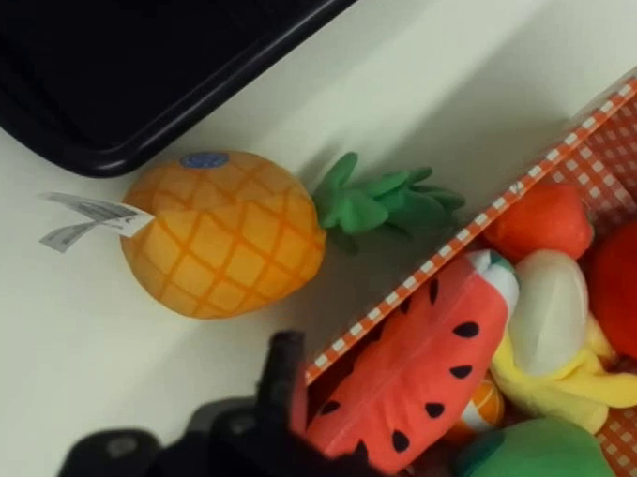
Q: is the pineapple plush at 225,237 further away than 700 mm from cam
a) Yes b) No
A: b
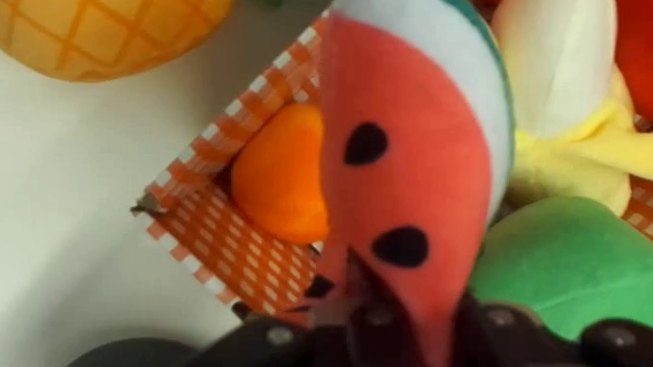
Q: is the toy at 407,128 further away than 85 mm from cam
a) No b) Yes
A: b
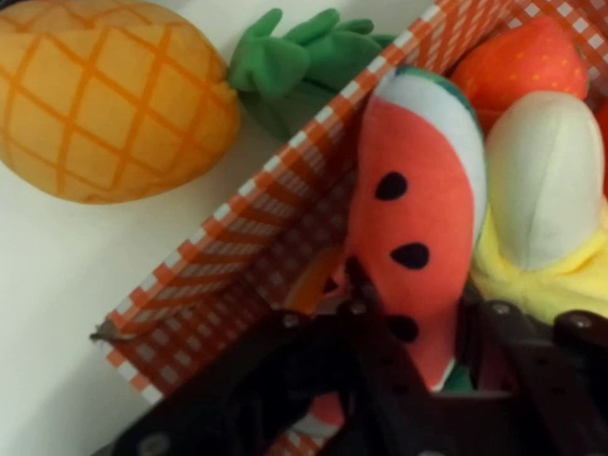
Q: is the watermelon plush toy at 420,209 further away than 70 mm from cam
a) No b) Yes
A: b
